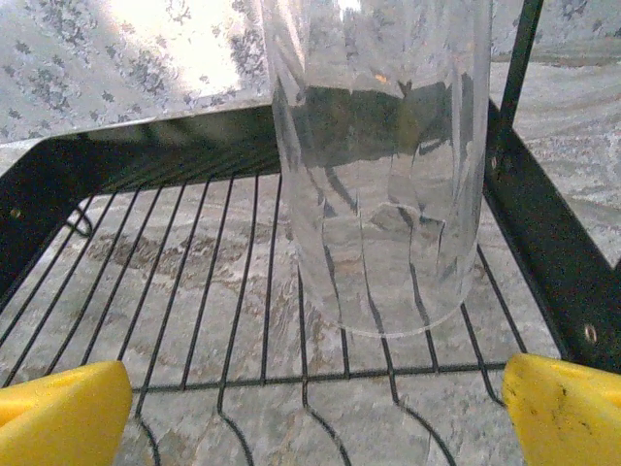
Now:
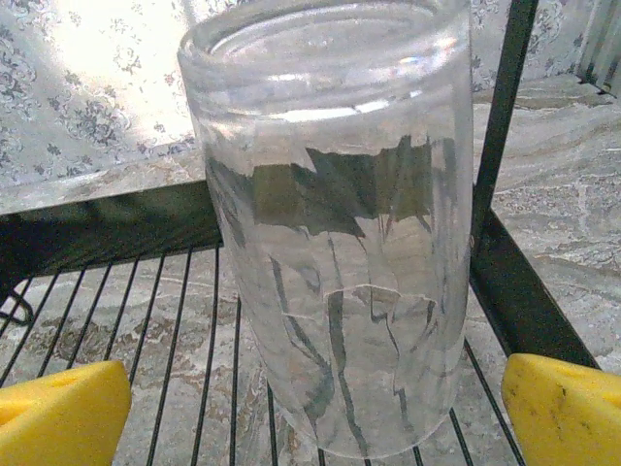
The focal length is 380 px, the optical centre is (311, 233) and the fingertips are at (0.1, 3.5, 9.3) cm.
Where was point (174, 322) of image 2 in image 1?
[215, 240]
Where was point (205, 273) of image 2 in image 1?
[243, 201]
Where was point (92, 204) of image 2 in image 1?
[150, 126]
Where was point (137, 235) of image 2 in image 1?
[187, 160]
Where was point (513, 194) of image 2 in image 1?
[543, 143]
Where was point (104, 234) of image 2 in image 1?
[158, 157]
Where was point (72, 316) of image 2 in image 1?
[125, 233]
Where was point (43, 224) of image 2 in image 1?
[106, 144]
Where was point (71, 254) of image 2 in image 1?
[127, 176]
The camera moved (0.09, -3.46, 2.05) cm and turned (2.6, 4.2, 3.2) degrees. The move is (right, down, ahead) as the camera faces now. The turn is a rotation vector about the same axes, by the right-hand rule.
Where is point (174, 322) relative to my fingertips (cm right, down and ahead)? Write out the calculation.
Match in image 1: (215, 240)
Lens distortion: small
Without the rotation = (215, 240) rotated by (-2.6, -4.2, -3.2) degrees = (186, 264)
Disparity in y = 264 − 322 = -58 px
Pixels from centre = 264 − 233 = 31 px
Depth = (focal length × move down − pixels from centre × move ahead) / disparity = (380 × (-3.46) − 31 × 2.05) / (-58) = (-1314.8 − 63.55) / (-58) = -1378.35 / (-58) = 23.8 cm
Right of the camera = (x − centre x) × depth / focal length = (174 − 311) × 23.8 / 380 = -8.6 cm
Down from the camera = (y − centre y) × depth / focal length = (322 − 233) × 23.8 / 380 = 5.6 cm
Offset = (right, down, depth) − fingertips = (-8.6, 5.6, 23.8) − (0.1, 3.5, 9.3) = (-8.7, 2.1, 14.5) cm
Would the fingertips close on that exact spot? no
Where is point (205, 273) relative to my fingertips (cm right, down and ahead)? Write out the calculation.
Match in image 1: (243, 201)
Lens distortion: small
Without the rotation = (243, 201) rotated by (-2.6, -4.2, -3.2) degrees = (213, 223)
Disparity in y = 223 − 273 = -50 px
Pixels from centre = 223 − 233 = -10 px
Depth = (focal length × move down − pixels from centre × move ahead) / disparity = (380 × (-3.46) − (-10) × 2.05) / (-50) = (-1314.8 − (-20.5)) / (-50) = -1294.3 / (-50) = 25.9 cm
Right of the camera = (x − centre x) × depth / focal length = (205 − 311) × 25.9 / 380 = -7.2 cm
Down from the camera = (y − centre y) × depth / focal length = (273 − 233) × 25.9 / 380 = 2.7 cm
Offset = (right, down, depth) − fingertips = (-7.2, 2.7, 25.9) − (0.1, 3.5, 9.3) = (-7.3, -0.8, 16.6) cm
Would the fingertips close on that exact spot? no
